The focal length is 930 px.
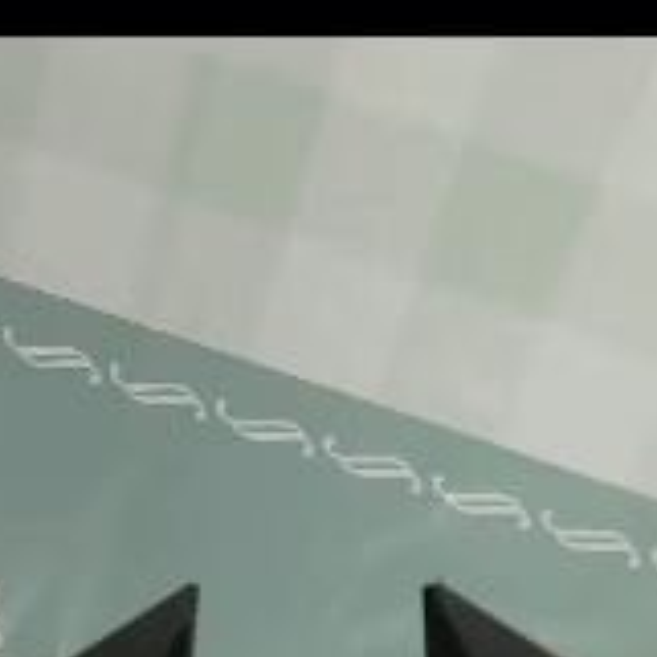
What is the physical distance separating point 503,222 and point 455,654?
144 millimetres

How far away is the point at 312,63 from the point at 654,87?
0.306 feet

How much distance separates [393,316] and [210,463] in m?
0.076

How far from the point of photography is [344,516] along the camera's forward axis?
0.296 meters

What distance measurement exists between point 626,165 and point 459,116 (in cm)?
4.8

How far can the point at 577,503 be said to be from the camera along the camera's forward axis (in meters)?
0.286

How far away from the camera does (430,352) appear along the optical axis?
28.4 cm

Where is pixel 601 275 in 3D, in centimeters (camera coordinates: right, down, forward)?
(7.8, -1.5, 27.4)

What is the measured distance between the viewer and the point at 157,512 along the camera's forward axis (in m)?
0.304

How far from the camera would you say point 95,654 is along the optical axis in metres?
0.148

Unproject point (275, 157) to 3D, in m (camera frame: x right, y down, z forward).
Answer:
(-0.016, -0.050, 0.279)

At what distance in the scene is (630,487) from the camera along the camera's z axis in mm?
283

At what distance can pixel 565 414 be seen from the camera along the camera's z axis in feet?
0.925

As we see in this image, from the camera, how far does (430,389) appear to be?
0.937 feet

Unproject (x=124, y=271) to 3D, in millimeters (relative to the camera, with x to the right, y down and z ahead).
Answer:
(-63, -18, 291)

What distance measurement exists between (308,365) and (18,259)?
96mm

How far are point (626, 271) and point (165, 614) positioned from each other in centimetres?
16.9

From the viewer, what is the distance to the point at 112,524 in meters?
0.306
